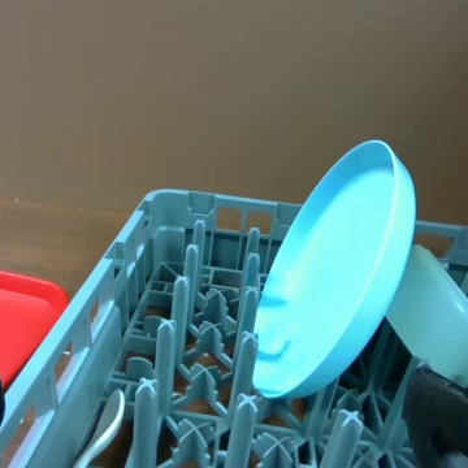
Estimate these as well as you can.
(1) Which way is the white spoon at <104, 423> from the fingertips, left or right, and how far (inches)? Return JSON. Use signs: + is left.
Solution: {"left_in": 2.6}
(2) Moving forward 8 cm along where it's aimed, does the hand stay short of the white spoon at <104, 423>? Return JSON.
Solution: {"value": true}
